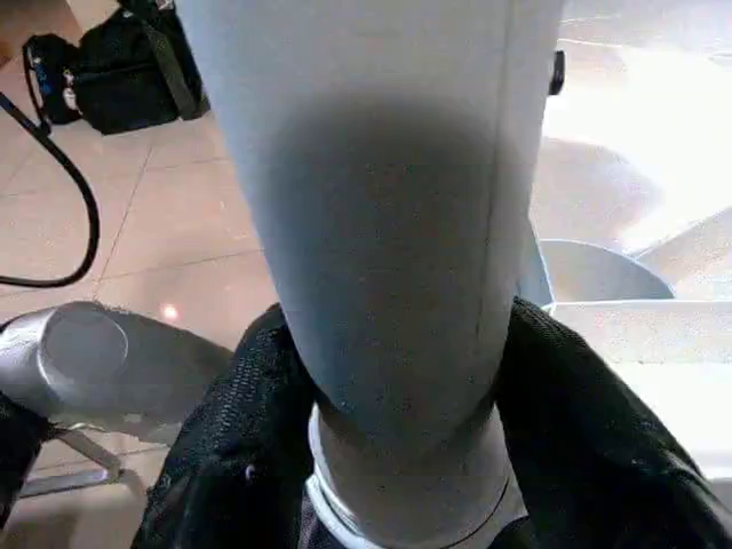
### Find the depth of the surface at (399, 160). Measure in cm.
Around 5.2 cm.

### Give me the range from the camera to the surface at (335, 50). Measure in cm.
Around 4.5 cm.

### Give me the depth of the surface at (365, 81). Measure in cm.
Around 4.6 cm.

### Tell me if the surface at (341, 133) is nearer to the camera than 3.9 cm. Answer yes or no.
No.

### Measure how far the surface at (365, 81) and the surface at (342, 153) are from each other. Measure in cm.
Around 0.8 cm.

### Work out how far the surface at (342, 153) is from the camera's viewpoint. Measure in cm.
Around 5.2 cm.

